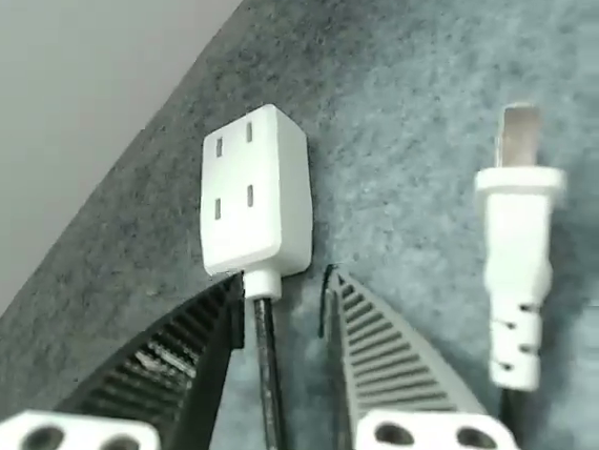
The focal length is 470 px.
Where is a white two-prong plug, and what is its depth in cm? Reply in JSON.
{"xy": [516, 266], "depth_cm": 8.5}
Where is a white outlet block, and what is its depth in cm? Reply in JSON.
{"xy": [251, 192], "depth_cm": 13.2}
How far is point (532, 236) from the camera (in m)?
0.09
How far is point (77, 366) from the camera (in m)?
0.18
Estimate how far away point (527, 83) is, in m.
0.12
